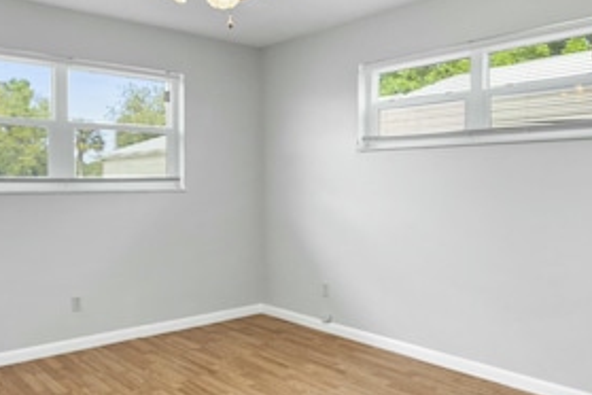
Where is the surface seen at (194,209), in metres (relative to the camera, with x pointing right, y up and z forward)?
(-0.89, -0.10, 4.87)

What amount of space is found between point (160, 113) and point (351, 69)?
166cm

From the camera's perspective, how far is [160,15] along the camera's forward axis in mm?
4268

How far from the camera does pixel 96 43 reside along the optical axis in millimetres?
4268

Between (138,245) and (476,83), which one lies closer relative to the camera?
(476,83)

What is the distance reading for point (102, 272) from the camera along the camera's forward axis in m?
4.33

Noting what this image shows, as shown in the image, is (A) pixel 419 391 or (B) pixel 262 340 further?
(B) pixel 262 340

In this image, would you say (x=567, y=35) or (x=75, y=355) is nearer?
(x=567, y=35)

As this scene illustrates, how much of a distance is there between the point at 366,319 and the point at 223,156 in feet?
6.38

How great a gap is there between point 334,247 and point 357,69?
146cm

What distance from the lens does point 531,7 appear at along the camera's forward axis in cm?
328

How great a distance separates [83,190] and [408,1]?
279 cm

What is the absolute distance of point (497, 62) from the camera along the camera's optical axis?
140 inches

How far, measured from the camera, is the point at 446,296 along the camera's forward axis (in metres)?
3.76

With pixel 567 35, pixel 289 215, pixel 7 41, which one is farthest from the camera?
pixel 289 215

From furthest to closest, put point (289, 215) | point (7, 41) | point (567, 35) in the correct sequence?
1. point (289, 215)
2. point (7, 41)
3. point (567, 35)

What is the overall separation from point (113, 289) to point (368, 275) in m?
2.00

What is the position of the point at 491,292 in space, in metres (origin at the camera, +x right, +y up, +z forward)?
(1.25, -0.60, 3.50)

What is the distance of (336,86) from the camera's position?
4.55 metres

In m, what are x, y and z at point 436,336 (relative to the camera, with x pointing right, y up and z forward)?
(0.98, -0.97, 3.84)

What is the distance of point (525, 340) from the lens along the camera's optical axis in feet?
11.0

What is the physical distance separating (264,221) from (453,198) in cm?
212

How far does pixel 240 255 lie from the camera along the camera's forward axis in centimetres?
518
